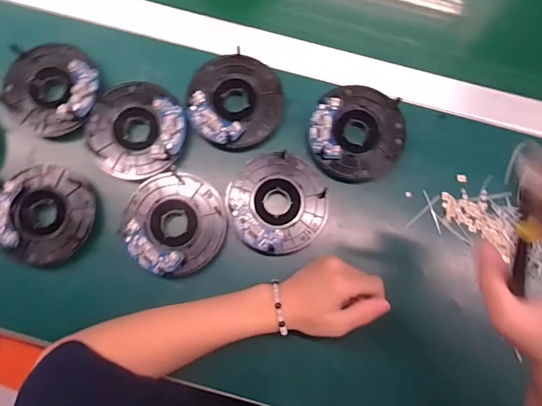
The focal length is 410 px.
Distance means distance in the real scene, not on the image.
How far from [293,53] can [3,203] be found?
0.36 meters

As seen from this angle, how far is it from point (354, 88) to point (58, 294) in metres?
0.43

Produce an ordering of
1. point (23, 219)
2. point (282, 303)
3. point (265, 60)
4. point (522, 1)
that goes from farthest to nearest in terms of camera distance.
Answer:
1. point (522, 1)
2. point (265, 60)
3. point (23, 219)
4. point (282, 303)

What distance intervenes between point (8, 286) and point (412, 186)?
49.5 cm

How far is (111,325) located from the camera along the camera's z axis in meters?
0.39

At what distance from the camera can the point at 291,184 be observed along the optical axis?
1.402 ft

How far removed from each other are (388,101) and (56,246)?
0.37 m

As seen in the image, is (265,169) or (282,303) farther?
(265,169)

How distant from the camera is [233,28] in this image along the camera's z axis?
512 millimetres

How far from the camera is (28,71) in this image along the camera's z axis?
0.44 metres

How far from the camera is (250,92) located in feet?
1.46

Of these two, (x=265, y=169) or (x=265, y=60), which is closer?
(x=265, y=169)

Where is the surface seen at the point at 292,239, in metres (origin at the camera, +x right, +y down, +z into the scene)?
(0.022, 0.037, 0.418)

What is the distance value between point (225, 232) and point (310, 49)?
26.3 centimetres

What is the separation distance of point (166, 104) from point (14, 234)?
0.20 meters

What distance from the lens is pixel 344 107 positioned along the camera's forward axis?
442 millimetres

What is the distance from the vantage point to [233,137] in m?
0.43

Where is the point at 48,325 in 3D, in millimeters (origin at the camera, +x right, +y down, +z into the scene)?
(-277, 153, 516)

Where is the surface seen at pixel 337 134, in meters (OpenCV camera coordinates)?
(0.071, -0.073, 0.441)

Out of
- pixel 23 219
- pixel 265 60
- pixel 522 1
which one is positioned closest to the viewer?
pixel 23 219

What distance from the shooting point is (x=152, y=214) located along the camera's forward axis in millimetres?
422

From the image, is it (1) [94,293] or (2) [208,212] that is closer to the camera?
(2) [208,212]

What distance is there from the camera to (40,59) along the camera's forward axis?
1.458 feet
